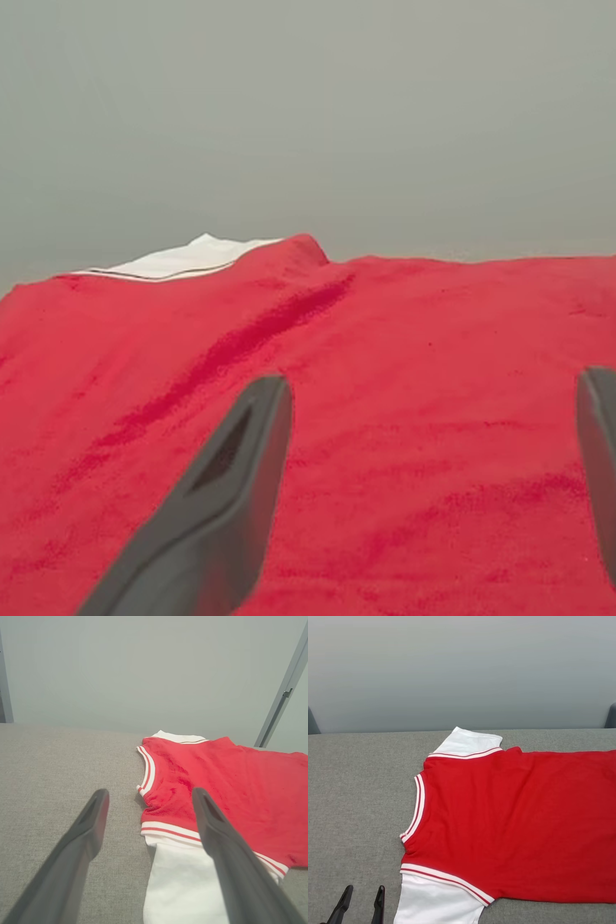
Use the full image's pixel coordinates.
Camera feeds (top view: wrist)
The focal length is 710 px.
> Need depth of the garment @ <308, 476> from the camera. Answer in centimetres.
~28.0 cm.
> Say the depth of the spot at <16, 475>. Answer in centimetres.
~31.8 cm.
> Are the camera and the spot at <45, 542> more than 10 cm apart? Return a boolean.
True
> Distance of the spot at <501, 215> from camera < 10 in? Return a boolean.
False
